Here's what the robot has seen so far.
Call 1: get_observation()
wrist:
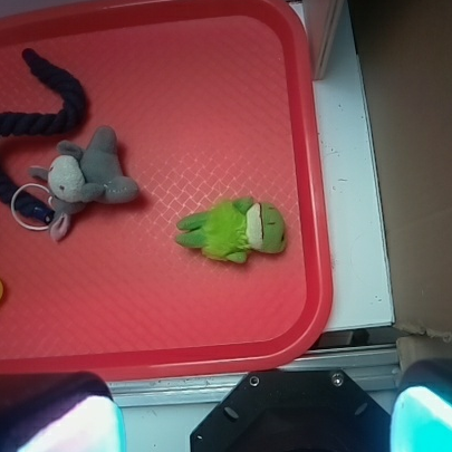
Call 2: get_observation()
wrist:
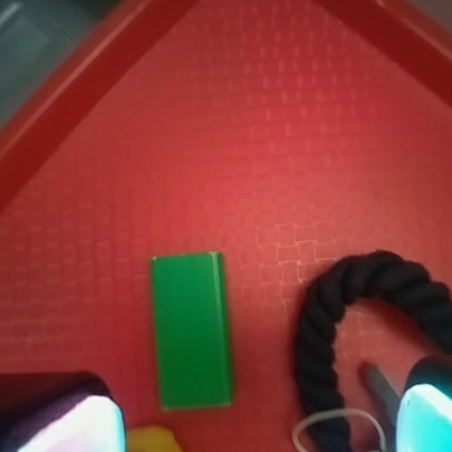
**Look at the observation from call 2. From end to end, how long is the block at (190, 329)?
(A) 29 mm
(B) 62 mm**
B

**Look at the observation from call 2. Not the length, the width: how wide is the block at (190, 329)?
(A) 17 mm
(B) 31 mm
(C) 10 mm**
B

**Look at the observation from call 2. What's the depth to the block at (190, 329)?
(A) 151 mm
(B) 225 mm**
A

